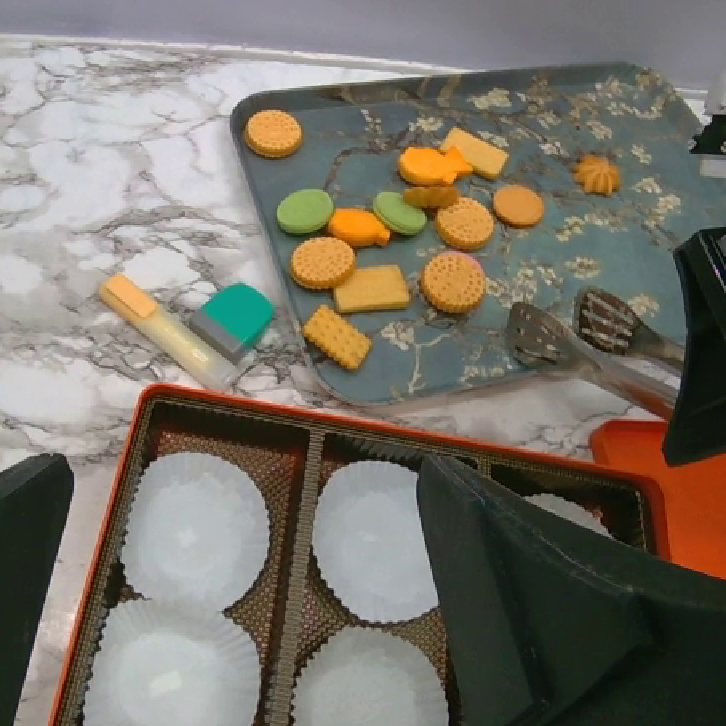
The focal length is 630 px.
Can the hand, opened 0.089 metres, get around the round orange cookie at (323, 259)? (yes/no)

Yes.

Which object has the greater depth, the tray at (619, 111) or the round orange cookie at (323, 259)?

tray

